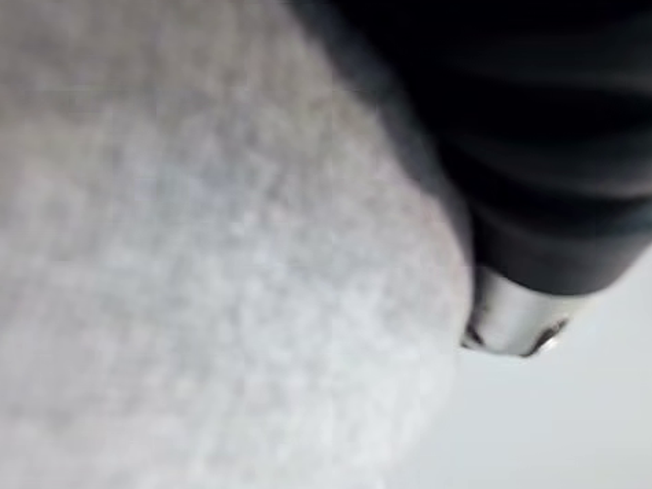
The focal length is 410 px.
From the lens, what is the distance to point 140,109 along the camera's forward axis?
43 mm

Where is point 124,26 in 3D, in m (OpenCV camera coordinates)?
(-0.019, -0.021, 0.042)

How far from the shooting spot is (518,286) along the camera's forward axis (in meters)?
0.065

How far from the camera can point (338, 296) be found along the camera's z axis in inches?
2.14

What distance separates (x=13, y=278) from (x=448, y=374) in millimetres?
61

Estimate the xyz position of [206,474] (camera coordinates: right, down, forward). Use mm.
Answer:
(-13, 25, 45)

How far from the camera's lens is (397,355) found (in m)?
0.061

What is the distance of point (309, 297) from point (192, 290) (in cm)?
1.4

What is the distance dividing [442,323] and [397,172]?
2.6 centimetres

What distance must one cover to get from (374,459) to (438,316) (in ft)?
0.078

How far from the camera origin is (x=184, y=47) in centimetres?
4.4

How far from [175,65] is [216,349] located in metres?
0.030

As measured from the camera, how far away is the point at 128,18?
4.2 cm

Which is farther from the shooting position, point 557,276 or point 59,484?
point 557,276

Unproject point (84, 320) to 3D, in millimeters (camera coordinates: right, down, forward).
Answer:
(-23, 7, 40)

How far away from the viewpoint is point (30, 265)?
38 millimetres

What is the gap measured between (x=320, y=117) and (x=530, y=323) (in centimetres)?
5.2

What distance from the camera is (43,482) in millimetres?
37

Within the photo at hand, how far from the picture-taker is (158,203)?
1.72 inches

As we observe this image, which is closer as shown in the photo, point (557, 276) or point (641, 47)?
point (641, 47)
